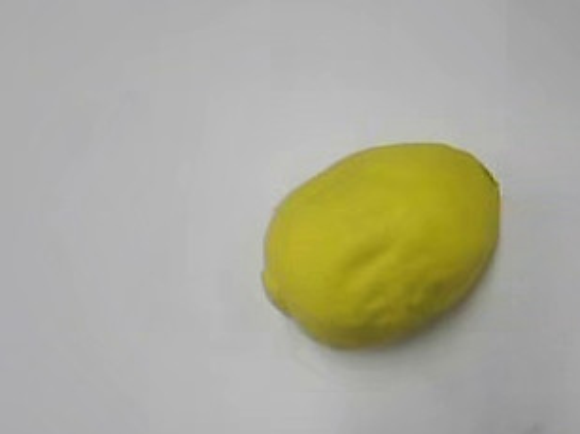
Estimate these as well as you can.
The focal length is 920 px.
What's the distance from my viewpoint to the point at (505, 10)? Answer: The depth is 14.3 inches.
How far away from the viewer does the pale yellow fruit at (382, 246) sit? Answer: That's 11.5 inches.
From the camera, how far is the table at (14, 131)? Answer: 15.1 inches, roughly.
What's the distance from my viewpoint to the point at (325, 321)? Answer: Around 12.0 inches.
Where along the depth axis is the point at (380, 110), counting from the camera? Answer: Roughly 14.3 inches from the viewpoint.
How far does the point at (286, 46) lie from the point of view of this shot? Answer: Close to 14.7 inches.
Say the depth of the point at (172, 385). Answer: That's 14.0 inches.
